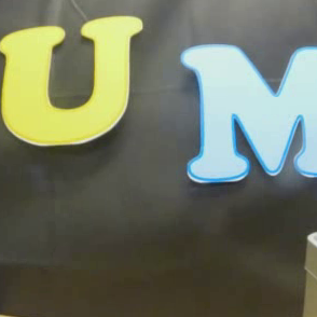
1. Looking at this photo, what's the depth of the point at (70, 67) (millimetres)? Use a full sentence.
In camera coordinates, the point at (70, 67) has a depth of 761 millimetres.
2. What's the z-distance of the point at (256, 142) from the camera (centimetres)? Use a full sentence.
The estimated depth of the point at (256, 142) from the camera is 70.4 centimetres.
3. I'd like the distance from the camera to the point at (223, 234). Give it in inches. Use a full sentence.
Seen from the camera, the point at (223, 234) lies at a depth of 27.7 inches.
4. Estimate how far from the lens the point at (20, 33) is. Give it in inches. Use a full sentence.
From the viewpoint of this photo, the point at (20, 33) is 30.0 inches away.
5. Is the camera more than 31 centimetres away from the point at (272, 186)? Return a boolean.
True
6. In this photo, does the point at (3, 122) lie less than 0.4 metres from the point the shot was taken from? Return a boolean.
False
